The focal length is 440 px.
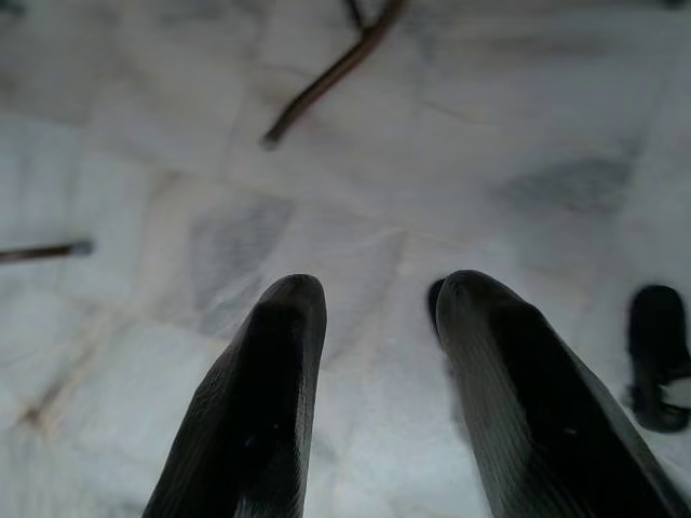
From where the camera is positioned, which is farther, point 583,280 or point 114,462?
point 114,462

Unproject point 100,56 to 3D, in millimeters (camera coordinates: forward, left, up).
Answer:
(832, 480, 392)

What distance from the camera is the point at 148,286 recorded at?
766mm

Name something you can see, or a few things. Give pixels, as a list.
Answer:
- pale tiled floor [507, 130]

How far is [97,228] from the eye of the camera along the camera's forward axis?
803 mm

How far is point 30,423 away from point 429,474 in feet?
2.327

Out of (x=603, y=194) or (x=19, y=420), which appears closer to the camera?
(x=603, y=194)

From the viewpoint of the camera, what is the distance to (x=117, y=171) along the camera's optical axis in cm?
81.1

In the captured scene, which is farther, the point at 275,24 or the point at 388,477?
the point at 275,24

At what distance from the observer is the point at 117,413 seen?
29.97 inches

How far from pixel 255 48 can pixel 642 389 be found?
0.826 metres

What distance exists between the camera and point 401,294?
66.3 cm

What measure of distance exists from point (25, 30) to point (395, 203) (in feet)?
2.687

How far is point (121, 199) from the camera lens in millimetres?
803

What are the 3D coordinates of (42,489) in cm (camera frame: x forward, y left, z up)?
(78.0, 55.1, -40.8)

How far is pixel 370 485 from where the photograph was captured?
0.653 m

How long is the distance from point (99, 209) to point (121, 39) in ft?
1.086

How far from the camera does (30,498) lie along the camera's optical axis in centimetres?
78.3
